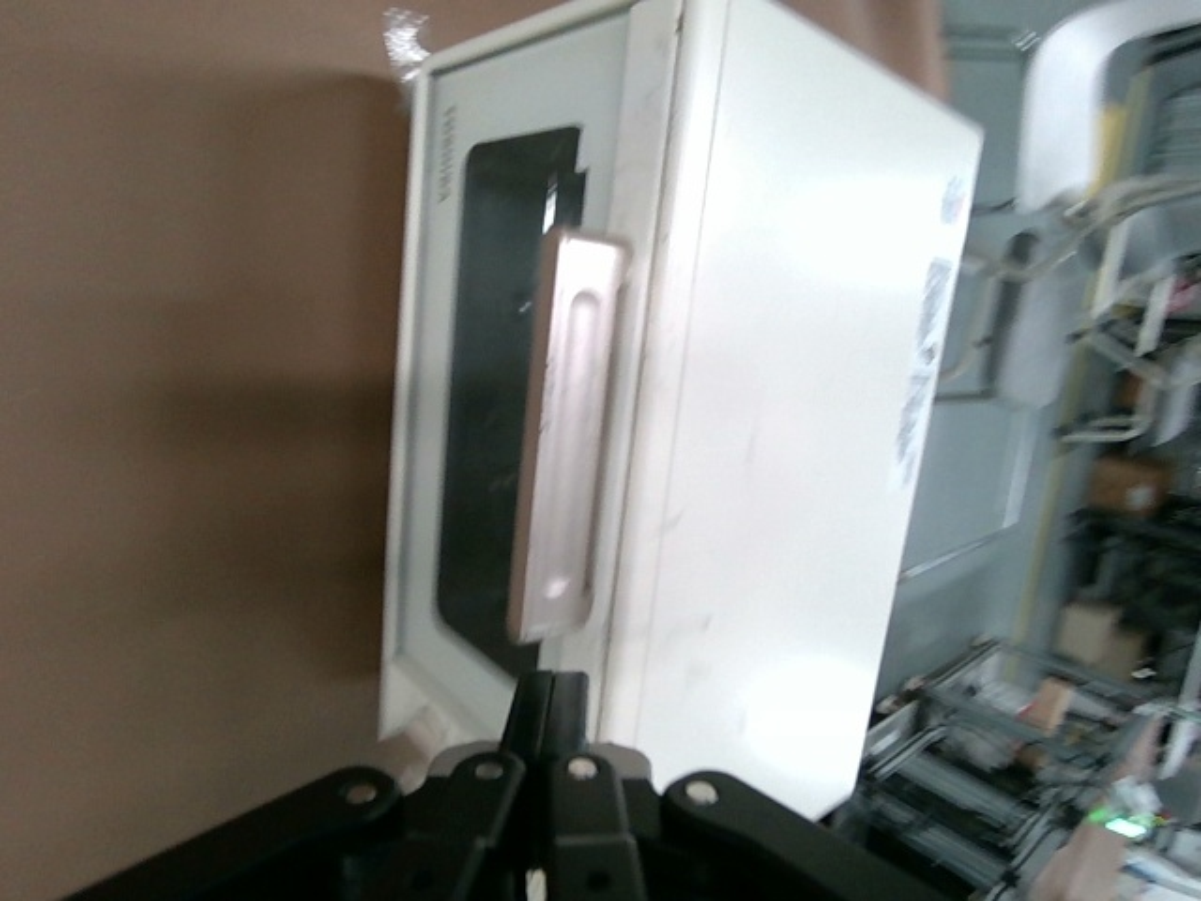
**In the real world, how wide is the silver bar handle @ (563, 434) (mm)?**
26 mm

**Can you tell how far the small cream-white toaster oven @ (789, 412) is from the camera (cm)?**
28.1 cm

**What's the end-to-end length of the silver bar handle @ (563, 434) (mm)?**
133 mm

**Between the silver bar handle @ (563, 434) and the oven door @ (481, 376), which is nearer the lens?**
the silver bar handle

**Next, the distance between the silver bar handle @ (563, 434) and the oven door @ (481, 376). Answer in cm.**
9.7 cm

